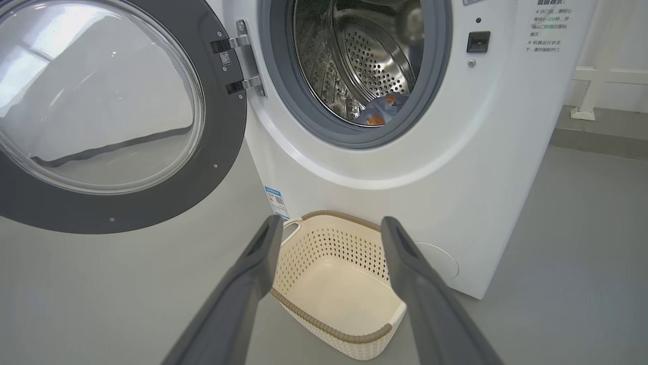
Distance of pixel column 362, row 20 relative to pixel column 46, row 113?
[A] 103.4 cm
[B] 63.4 cm
[B]
I need to know: is pixel column 362, row 20 nearer the camera than pixel column 46, row 113 is?
[A] Yes
[B] No
[B]
In this picture, how far from the camera is pixel column 278, row 99?
[A] 48.9 cm
[B] 74.1 cm
[C] 21.3 cm
[D] 32.3 cm
[A]
what is distance of pixel column 552, row 224 to the camera
[A] 86.2 cm
[B] 127.1 cm
[C] 58.5 cm
[D] 39.7 cm
[C]
Estimate how far from the lens pixel column 221, row 263 is.
[A] 45.1 cm
[B] 64.1 cm
[B]
Compute the depth of pixel column 478, row 172 in camera coordinates.
[A] 32.3 cm
[B] 17.4 cm
[C] 60.0 cm
[A]
